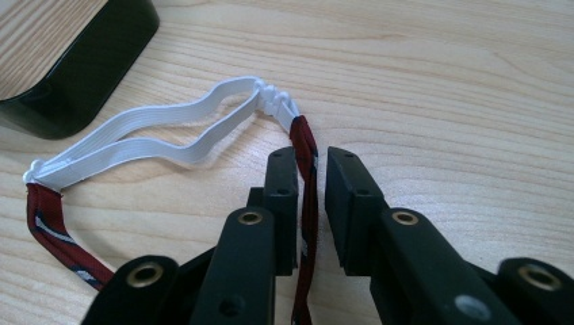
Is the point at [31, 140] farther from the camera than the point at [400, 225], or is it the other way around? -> the point at [31, 140]
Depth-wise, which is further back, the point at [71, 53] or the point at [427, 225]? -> the point at [71, 53]
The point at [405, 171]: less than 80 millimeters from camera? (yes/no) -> no
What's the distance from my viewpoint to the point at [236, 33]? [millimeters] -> 162 millimeters
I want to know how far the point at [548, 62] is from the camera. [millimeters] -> 140 millimeters
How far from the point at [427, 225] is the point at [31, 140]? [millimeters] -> 174 millimeters
